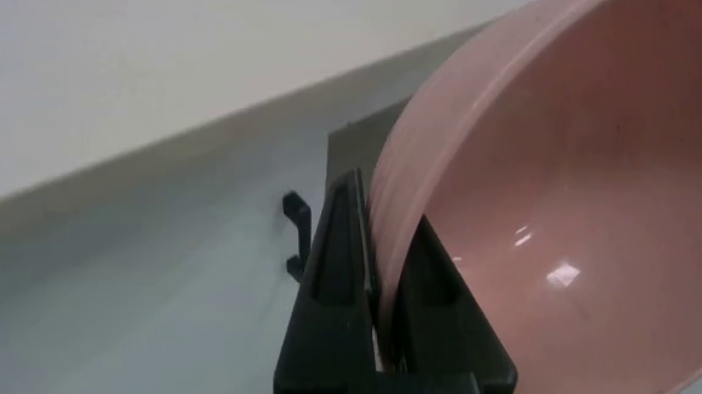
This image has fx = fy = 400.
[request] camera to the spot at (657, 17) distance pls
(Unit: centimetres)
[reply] 11.2 cm from the camera.
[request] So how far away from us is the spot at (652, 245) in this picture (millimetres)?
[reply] The camera is 152 mm from the spot at (652, 245).
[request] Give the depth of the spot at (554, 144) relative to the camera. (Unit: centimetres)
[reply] 14.8 cm.
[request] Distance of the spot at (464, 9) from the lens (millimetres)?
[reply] Approximately 397 mm.
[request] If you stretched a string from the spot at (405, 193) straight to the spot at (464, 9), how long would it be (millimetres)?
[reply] They're about 377 mm apart.
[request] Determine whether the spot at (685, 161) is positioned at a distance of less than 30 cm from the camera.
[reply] yes
